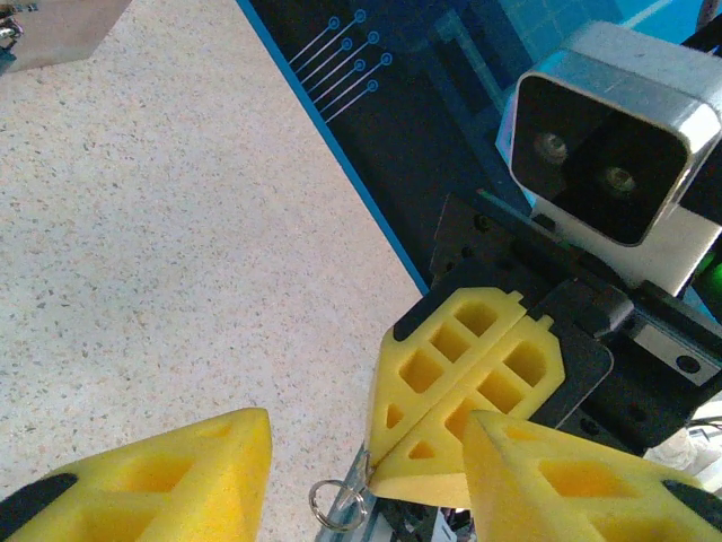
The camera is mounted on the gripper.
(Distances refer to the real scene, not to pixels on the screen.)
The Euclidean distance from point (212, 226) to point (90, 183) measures 10cm.
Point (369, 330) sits 51cm from the camera.
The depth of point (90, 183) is 30cm.
